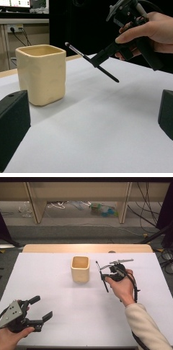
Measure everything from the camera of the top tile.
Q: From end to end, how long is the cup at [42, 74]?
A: Roughly 137 mm.
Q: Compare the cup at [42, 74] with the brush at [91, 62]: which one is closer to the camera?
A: The cup, by the look of it.
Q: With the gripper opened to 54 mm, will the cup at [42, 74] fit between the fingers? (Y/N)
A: N
